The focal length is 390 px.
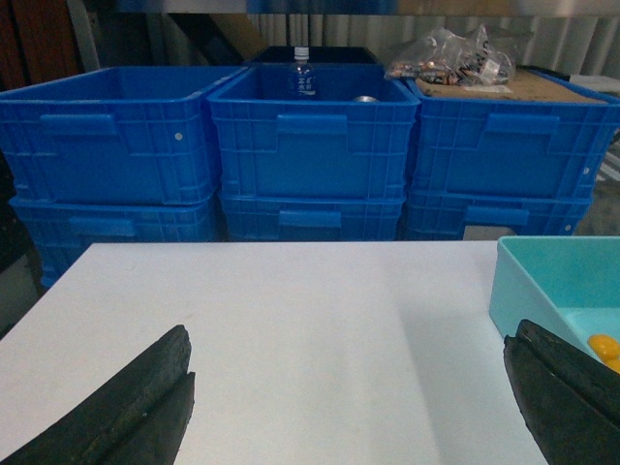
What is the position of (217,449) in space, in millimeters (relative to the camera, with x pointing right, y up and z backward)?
(-85, -172, -326)

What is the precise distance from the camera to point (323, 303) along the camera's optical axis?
0.492 m

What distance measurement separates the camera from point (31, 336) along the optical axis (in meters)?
0.439

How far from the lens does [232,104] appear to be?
22.13 inches

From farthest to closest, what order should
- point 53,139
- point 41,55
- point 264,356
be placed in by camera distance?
point 41,55 → point 53,139 → point 264,356

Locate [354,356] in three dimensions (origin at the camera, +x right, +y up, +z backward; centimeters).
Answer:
(3.6, -12.1, -41.5)

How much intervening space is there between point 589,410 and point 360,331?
379 mm

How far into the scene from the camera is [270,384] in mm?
384

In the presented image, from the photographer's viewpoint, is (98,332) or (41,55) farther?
(41,55)

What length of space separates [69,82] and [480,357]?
0.797 meters

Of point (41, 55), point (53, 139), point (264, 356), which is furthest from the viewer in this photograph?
point (41, 55)

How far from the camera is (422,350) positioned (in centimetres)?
42.4

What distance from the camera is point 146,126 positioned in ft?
1.764

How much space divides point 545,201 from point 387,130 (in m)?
0.304

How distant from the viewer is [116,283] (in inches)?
20.66

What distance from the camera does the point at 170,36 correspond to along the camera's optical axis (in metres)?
1.286

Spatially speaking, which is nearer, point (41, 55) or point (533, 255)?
point (533, 255)

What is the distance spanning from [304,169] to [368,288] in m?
0.218

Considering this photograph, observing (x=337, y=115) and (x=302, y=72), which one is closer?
(x=337, y=115)

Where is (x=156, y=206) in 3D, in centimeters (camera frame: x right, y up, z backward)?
(-25.1, 5.6, -60.2)

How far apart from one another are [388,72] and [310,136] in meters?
0.293

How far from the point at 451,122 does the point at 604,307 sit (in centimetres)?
33.0

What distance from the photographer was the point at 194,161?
574mm
